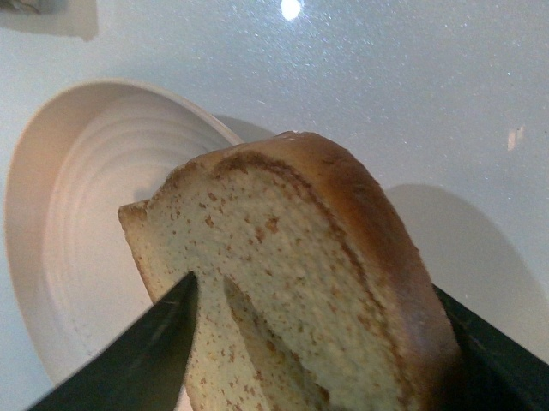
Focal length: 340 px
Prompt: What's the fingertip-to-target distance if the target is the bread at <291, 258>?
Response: About 26mm straight-line.

